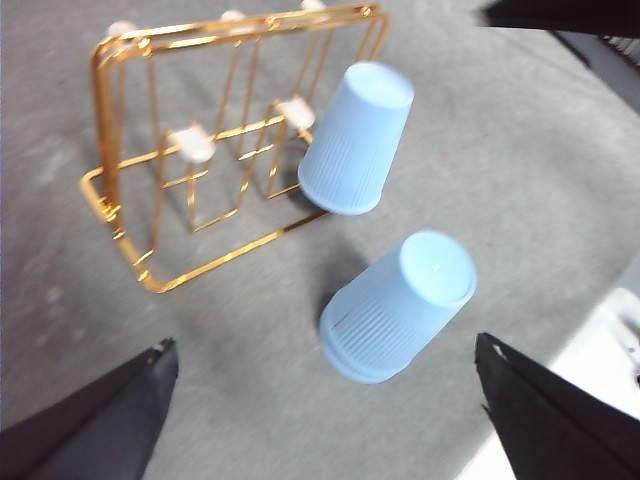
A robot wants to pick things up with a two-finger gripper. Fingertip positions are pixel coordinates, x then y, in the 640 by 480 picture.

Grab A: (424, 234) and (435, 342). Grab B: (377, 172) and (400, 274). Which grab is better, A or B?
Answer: A

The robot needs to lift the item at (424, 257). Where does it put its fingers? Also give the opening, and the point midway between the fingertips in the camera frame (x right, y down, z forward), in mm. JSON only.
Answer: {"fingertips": [[404, 227], [440, 346]], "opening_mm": 89, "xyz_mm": [64, 29, 308]}

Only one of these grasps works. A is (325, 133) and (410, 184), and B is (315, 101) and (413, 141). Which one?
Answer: B

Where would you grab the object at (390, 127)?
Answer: [[320, 94], [409, 144]]

